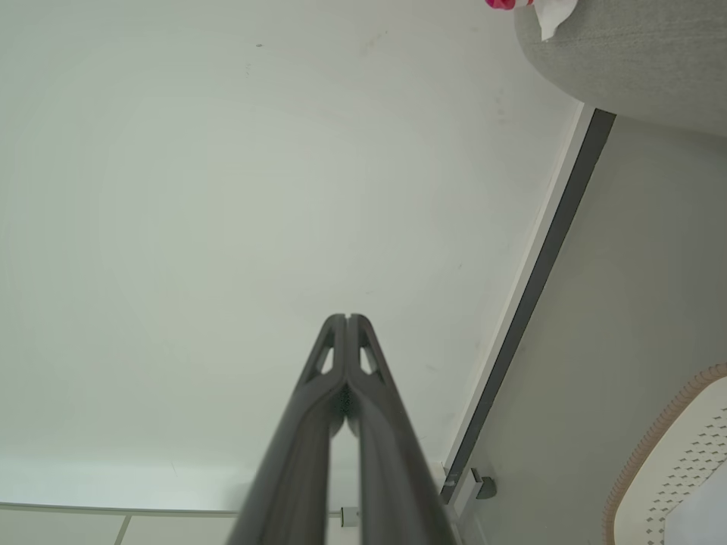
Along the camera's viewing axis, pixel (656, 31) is twenty-one centimetres out.
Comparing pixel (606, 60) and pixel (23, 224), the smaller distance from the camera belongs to pixel (606, 60).
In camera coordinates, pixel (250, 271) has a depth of seventy-three centimetres.
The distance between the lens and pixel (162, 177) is sixty-three centimetres.
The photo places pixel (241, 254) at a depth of seventy-one centimetres.
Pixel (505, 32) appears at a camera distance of fifty-eight centimetres.
